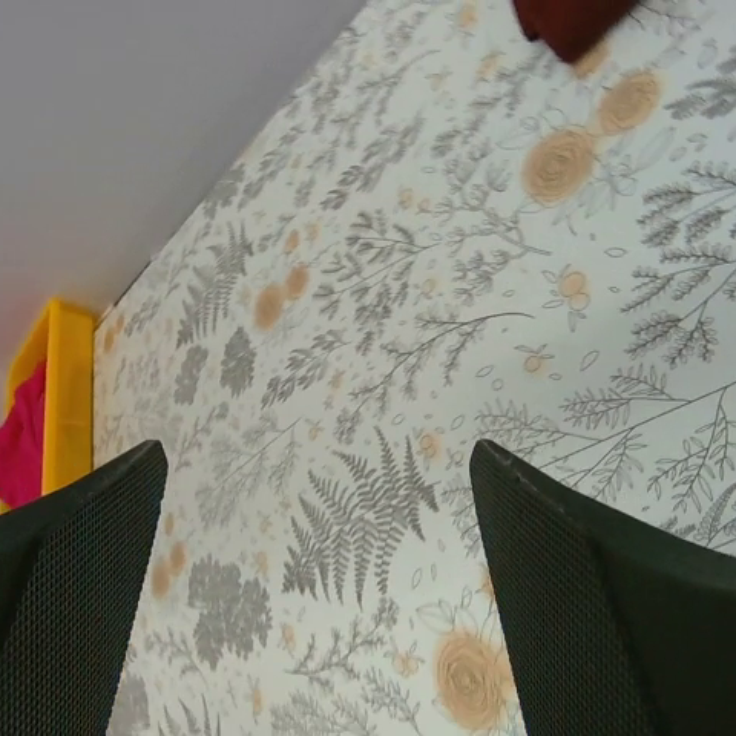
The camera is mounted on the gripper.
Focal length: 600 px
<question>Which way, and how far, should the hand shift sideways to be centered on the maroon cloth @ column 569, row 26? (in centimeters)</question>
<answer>right 12.3 cm</answer>
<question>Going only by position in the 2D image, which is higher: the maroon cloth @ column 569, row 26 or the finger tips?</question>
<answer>the maroon cloth @ column 569, row 26</answer>
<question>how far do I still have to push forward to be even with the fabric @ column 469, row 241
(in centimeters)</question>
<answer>about 19.7 cm</answer>
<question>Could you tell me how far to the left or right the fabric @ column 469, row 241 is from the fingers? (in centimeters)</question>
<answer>right 8.4 cm</answer>
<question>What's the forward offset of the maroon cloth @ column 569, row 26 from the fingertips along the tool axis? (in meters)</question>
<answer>about 0.241 m</answer>
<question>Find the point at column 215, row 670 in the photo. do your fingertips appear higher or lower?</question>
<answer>higher</answer>
